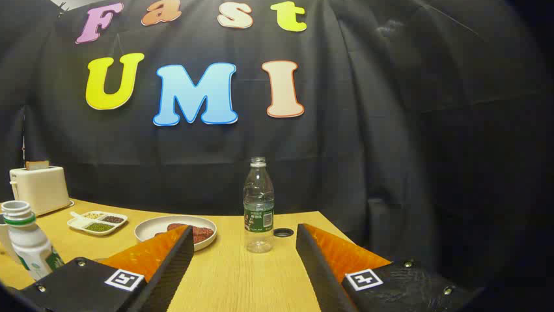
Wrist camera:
At which pixel can you see the white divided tray, and how far away, in centimetres? Don't guess: give 'not visible' if it isn't shown.
Answer: x=97, y=222, 39.3 cm
Which one is less deep in the scene, point x=103, y=234 or the black cloth wall at x=381, y=148? Don't guess: give 'not visible' if it isn't shown.
Answer: Point x=103, y=234
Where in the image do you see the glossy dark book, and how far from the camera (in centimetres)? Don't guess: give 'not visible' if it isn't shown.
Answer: not visible
How much distance separates the camera from point x=263, y=73?
Answer: 84.0 cm
